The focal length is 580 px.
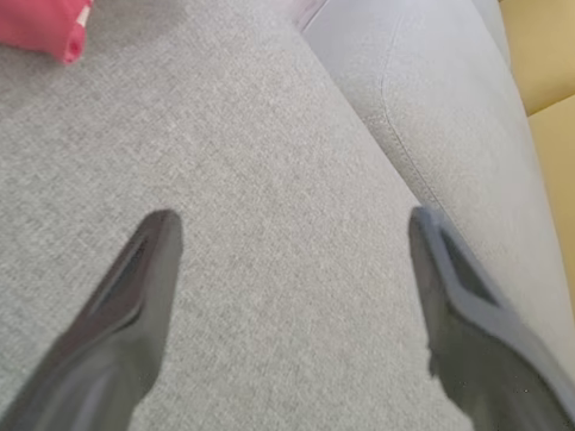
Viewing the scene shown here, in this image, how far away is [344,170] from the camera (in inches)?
13.38

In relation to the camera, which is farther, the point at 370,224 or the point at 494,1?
the point at 494,1

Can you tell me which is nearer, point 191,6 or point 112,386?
point 112,386

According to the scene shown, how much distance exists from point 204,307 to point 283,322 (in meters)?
0.042

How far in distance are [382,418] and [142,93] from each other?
17.2 centimetres

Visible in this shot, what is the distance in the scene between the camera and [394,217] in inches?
14.92

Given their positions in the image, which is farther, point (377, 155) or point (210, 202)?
point (377, 155)

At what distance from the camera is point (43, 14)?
0.156m

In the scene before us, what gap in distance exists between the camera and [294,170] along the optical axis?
0.287 m

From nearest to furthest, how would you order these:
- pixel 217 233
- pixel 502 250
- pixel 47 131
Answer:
pixel 47 131, pixel 217 233, pixel 502 250

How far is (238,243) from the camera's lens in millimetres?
229

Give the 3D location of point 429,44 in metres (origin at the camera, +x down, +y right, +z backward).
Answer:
(-0.251, 0.208, -0.838)

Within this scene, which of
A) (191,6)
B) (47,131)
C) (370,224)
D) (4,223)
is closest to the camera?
(4,223)

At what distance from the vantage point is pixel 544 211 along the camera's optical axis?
3.397 feet

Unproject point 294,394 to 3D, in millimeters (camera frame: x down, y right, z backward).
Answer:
(67, 3, -222)

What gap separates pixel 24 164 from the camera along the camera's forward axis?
167 millimetres

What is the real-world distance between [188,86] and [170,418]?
13.3cm

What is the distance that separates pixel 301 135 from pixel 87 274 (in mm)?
166

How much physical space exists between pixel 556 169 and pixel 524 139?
26.9cm

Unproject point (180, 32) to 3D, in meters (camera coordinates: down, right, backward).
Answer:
(-0.082, -0.048, -0.257)

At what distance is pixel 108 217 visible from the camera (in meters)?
0.185

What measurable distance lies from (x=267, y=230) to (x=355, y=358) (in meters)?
0.070

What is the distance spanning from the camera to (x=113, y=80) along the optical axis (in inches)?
8.23
